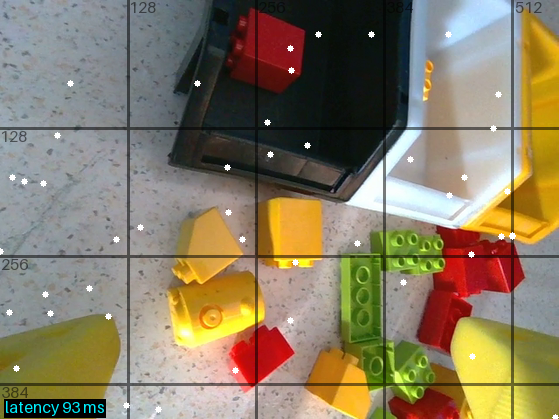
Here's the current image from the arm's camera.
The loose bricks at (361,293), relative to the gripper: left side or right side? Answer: right
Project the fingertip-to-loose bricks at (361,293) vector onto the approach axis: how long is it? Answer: 136 millimetres
